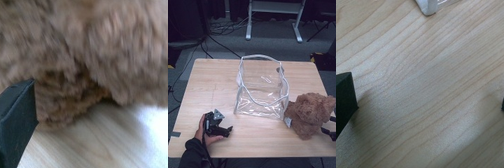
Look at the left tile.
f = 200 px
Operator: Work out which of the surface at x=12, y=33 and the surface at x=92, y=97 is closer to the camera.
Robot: the surface at x=12, y=33
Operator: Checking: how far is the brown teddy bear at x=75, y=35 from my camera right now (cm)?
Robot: 9.0 cm
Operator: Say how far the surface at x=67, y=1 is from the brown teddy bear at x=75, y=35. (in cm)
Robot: 1.5 cm
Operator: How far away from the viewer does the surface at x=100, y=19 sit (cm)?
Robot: 8.6 cm
